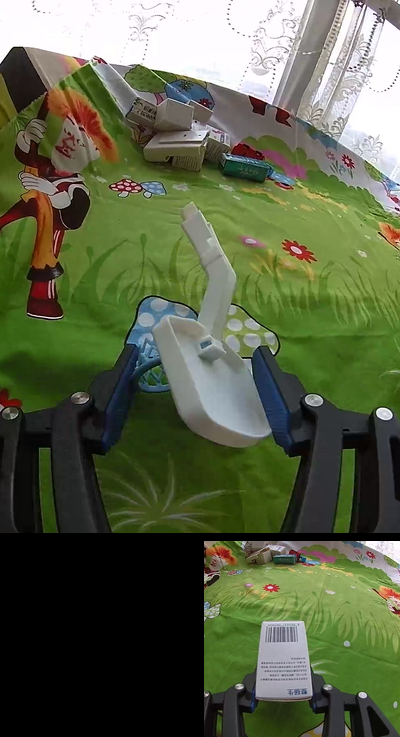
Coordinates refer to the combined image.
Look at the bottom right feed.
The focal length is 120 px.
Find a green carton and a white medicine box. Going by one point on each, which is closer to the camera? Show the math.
Green carton: at (284, 559), depth ≈ 32.8 cm
White medicine box: at (283, 659), depth ≈ 8.8 cm
Comparison: 8.8 < 32.8
Closer: white medicine box
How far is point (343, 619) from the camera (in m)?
0.18
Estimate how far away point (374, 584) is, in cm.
25.6
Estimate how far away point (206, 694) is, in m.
0.06
